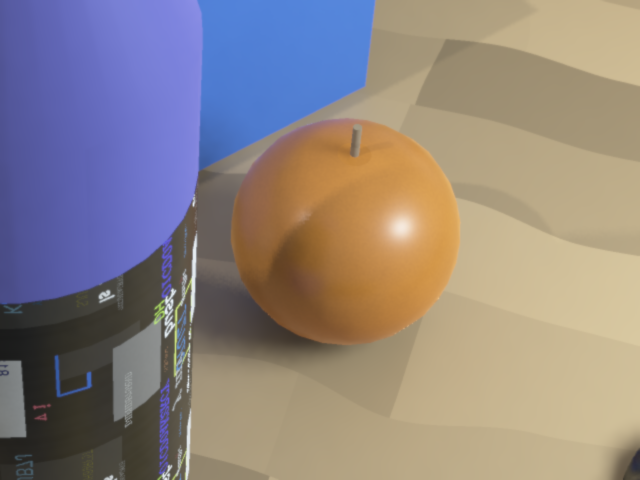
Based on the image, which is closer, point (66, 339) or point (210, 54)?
point (66, 339)

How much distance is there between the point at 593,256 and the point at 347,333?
10.0cm

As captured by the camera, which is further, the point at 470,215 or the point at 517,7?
the point at 517,7

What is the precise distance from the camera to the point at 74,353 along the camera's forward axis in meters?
0.355

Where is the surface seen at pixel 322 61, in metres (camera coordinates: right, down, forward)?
(0.001, -0.058, 0.593)

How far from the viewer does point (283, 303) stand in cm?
50.8

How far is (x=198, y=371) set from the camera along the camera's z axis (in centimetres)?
52.6

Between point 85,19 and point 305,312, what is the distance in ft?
0.681

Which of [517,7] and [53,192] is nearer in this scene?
[53,192]

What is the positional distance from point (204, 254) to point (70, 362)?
0.671 ft

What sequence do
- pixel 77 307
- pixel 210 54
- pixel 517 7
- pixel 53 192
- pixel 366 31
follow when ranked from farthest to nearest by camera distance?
pixel 517 7
pixel 366 31
pixel 210 54
pixel 77 307
pixel 53 192

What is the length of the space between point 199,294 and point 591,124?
15.4 cm

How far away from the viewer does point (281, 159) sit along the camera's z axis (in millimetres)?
510

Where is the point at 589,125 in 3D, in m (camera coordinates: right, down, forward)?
(0.091, -0.039, 0.614)

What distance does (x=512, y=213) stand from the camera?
581 millimetres

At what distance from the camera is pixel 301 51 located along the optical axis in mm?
581

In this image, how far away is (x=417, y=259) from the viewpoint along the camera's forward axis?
1.647 feet

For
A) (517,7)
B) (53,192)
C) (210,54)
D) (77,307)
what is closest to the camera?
(53,192)

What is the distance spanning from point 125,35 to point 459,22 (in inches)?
13.50

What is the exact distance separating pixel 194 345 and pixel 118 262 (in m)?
0.191

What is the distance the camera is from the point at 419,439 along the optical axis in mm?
515

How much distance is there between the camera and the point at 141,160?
0.330m

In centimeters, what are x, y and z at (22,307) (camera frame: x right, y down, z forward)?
(-5.6, 1.3, 34.1)
